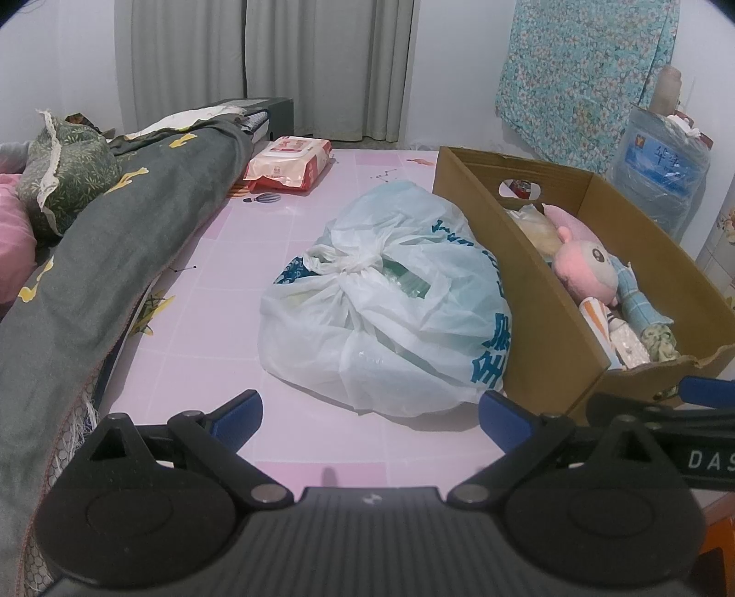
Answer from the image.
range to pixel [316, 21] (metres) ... 1.66
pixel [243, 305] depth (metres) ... 0.34
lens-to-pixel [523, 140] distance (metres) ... 1.56
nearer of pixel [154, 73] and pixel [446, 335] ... pixel [446, 335]
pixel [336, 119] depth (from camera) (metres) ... 2.17
